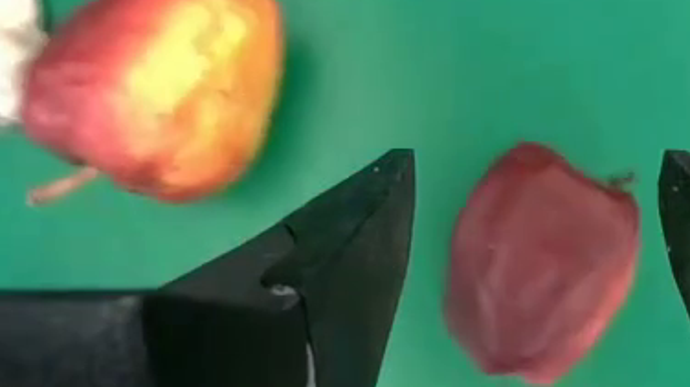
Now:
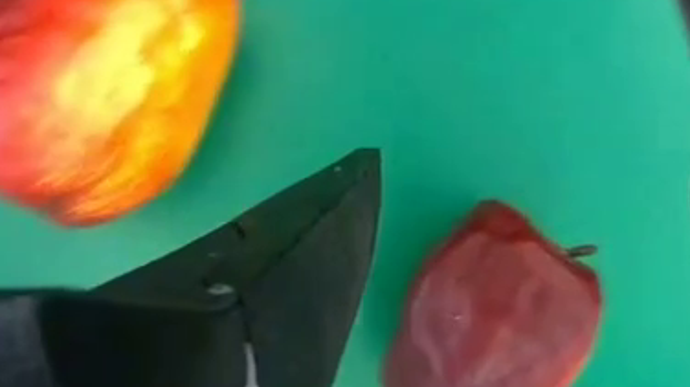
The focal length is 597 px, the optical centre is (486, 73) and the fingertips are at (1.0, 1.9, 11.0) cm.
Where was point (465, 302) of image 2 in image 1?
[502, 234]
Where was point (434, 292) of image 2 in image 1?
[474, 229]
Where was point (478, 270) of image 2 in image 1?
[511, 204]
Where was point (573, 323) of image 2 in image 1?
[610, 243]
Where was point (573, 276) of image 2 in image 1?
[607, 200]
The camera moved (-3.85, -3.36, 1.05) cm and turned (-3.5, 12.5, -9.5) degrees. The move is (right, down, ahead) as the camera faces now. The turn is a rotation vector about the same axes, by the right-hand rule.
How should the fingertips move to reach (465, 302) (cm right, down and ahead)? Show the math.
Match in image 1: (502, 234)
Lens distortion: small
Without the rotation = (502, 234) rotated by (3.5, -12.5, 9.5) degrees = (347, 188)
Shift in x = 347 − 465 = -118 px
Pixels from centre = 347 − 486 = -139 px
Depth = (focal length × move right − pixels from centre × move ahead) ÷ shift = (597 × (-3.85) − (-139) × 1.05) ÷ (-118) = (-2298.45 − (-145.95)) ÷ (-118) = -2152.5 ÷ (-118) = 18.2 cm
Right of the camera = (x − centre x) × depth ÷ focal length = (465 − 486) × 18.2 ÷ 597 = -0.6 cm
Down from the camera = (y − centre y) × depth ÷ focal length = (302 − 73) × 18.2 ÷ 597 = 7.0 cm
From the fingertips = (right, down, depth) − fingertips = (-0.6, 7.0, 18.2) − (1.0, 1.9, 11.0) = (-1.6, 5.1, 7.2) cm
If I closed now, would that point be between the fingertips? no
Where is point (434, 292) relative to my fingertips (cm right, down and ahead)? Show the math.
Match in image 1: (474, 229)
Lens distortion: small
Without the rotation = (474, 229) rotated by (3.5, -12.5, 9.5) degrees = (319, 180)
Shift in x = 319 − 434 = -115 px
Pixels from centre = 319 − 486 = -167 px
Depth = (focal length × move right − pixels from centre × move ahead) ÷ shift = (597 × (-3.85) − (-167) × 1.05) ÷ (-115) = (-2298.45 − (-175.35)) ÷ (-115) = -2123.1 ÷ (-115) = 18.5 cm
Right of the camera = (x − centre x) × depth ÷ focal length = (434 − 486) × 18.5 ÷ 597 = -1.6 cm
Down from the camera = (y − centre y) × depth ÷ focal length = (292 − 73) × 18.5 ÷ 597 = 6.8 cm
From the fingertips = (right, down, depth) − fingertips = (-1.6, 6.8, 18.5) − (1.0, 1.9, 11.0) = (-2.6, 4.9, 7.5) cm
If I closed now, would that point be between the fingertips? no
